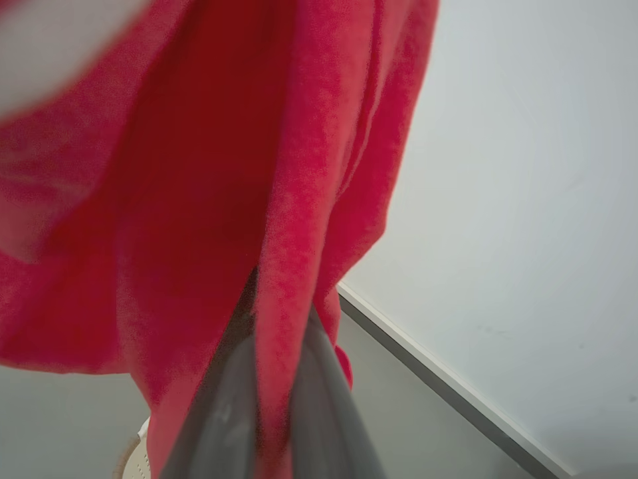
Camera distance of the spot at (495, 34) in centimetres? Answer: ~49.1 centimeters
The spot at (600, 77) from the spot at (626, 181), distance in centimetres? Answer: ~13.2 centimeters
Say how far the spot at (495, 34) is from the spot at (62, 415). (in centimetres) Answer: ~90.4 centimeters
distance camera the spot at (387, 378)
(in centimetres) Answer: ~69.1 centimeters
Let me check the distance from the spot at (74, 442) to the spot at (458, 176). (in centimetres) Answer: ~77.2 centimeters
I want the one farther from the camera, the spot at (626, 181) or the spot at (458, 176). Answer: The spot at (458, 176)
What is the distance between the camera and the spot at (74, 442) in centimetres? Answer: ~44.8 centimeters
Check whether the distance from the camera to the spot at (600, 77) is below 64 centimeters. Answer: Yes
